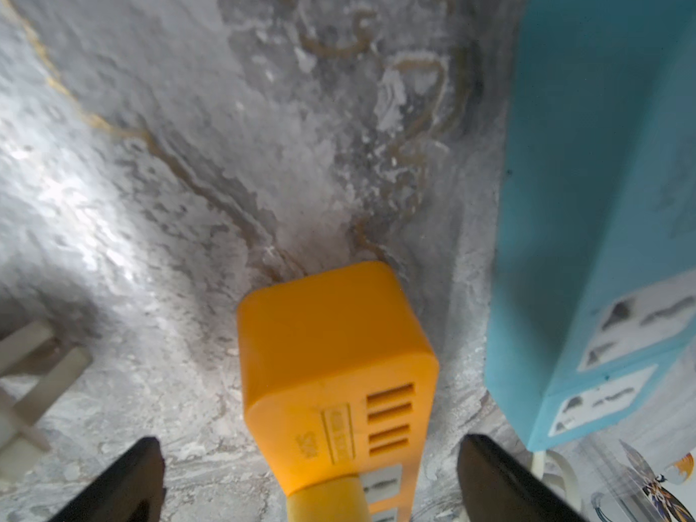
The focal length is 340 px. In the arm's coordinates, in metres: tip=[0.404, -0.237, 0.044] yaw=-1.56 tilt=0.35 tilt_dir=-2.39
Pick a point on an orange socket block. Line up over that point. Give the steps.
Orange socket block: pixel (340, 367)
Spot straight below the gripper: (316, 460)
Error right in the image ≈ 0.006 m
Error up in the image ≈ 0.036 m
Image right, in the arm's axes = (cos(yaw), sin(yaw)) = (cos(-1.56), sin(-1.56)) = (0.011, -1.000)
Image up, in the arm's axes = (-sin(yaw), cos(yaw)) = (1.000, 0.011)
Move = error right · image right + error up · image up = 0.006 · (0.011, -1.000) + 0.036 · (1.000, 0.011) = (0.036, -0.006) m
Target = tip + move = (0.404, -0.237) + (0.036, -0.006) = (0.440, -0.243) m
Distance to move = √(0.036² + (-0.006)²) = 0.036 m
Already lined up (within 0.02 m)? 0.036 ≥ 0.02, so no
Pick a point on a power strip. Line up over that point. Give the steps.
Power strip: pixel (655, 130)
Spot straight below the gripper: (316, 460)
Error right in the image ≈ 0.057 m
Error up in the image ≈ 0.080 m
Image right, in the arm's axes = (cos(yaw), sin(yaw)) = (cos(-1.56), sin(-1.56)) = (0.011, -1.000)
Image up, in the arm's axes = (-sin(yaw), cos(yaw)) = (1.000, 0.011)
Move = error right · image right + error up · image up = 0.057 · (0.011, -1.000) + 0.080 · (1.000, 0.011) = (0.081, -0.056) m
Target = tip + move = (0.404, -0.237) + (0.081, -0.056) = (0.485, -0.293) m
Distance to move = √(0.081² + (-0.056)²) = 0.098 m
Already lined up (within 0.02 m)? 0.098 ≥ 0.02, so no
